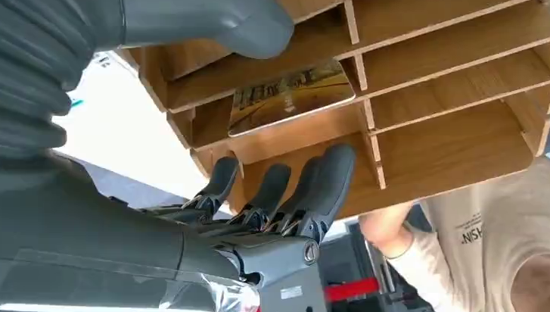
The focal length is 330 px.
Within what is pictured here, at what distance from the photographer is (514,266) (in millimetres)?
558

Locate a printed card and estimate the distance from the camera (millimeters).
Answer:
(291, 96), 142 millimeters

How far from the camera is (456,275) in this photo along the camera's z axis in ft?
2.004

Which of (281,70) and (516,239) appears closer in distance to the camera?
(281,70)

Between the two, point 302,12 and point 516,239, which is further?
point 516,239

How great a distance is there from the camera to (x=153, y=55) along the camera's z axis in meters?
0.168

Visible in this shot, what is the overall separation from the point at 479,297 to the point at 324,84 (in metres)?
0.639

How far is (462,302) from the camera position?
0.596 metres

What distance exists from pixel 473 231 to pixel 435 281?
0.130 m

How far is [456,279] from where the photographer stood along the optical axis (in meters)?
0.609

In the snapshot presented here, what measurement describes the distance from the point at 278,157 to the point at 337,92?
121 mm

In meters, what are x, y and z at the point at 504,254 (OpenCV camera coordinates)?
(0.420, 0.180, 0.577)

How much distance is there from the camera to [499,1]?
0.449 feet

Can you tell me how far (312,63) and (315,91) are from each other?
2.3 centimetres

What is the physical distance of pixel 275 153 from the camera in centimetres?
24.7

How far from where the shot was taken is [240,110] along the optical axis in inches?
5.80

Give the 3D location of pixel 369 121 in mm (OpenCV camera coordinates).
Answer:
(52, -19, 179)
